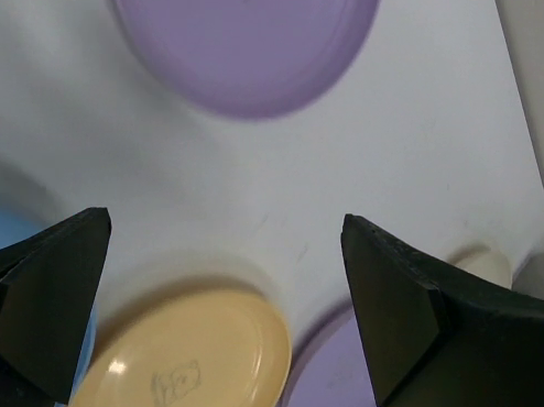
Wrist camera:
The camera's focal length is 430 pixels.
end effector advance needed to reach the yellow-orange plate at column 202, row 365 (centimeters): 2.3
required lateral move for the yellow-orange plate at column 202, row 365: left
